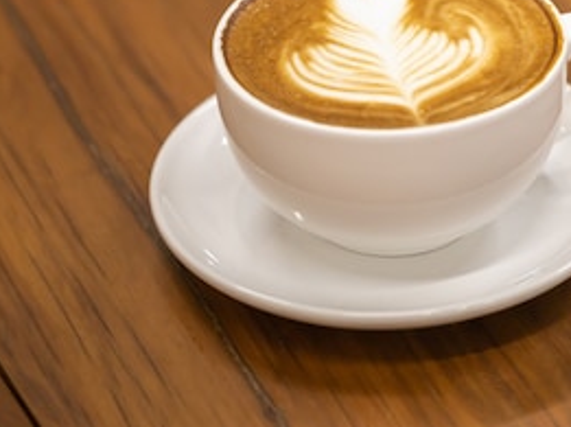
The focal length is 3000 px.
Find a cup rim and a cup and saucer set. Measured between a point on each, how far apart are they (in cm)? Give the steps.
Cup rim: pixel (408, 128), depth ≈ 89.8 cm
Cup and saucer set: pixel (394, 180), depth ≈ 89.8 cm
Offset in the image plane ≈ 1.6 cm
Depth offset = 89.8 − 89.8 = 0.0 cm
Distance = √(offset in the image plane² + depth offset²) = √(1.6² + 0.0²) = 1.6 cm
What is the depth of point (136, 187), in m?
0.979
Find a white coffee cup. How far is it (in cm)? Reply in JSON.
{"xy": [410, 158], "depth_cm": 89.5}
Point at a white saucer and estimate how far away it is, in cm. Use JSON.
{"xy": [386, 283], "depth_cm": 92.4}
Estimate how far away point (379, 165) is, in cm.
89.5
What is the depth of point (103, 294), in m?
0.929
